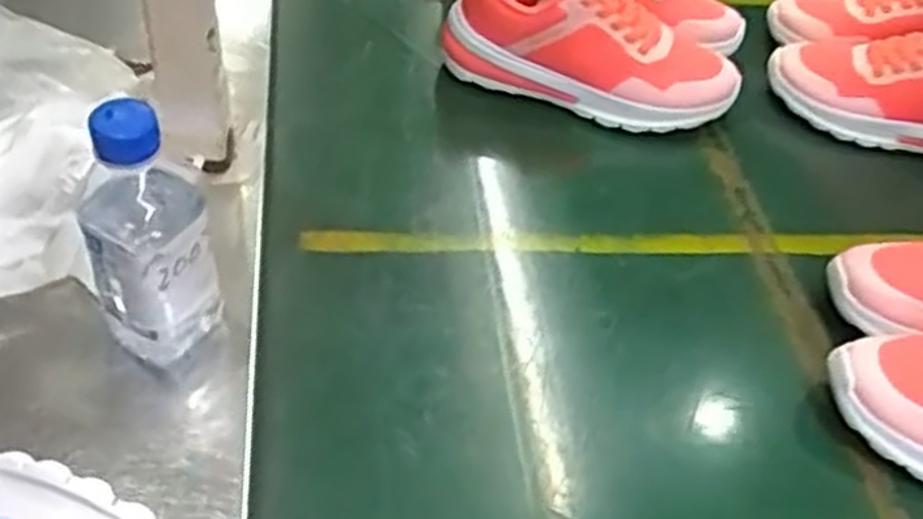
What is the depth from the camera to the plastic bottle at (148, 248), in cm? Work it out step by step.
Edges: (110, 98), (178, 362)
Actual size across the line of sight ≈ 15.1 cm
Size in pixels = √((178 − 110)² + (362 − 98)²) = 273 px
Focal length ≈ 910 px
Depth = focal length × actual size / size in pixels = 910 × 15.1 / 273 = 50.3 cm
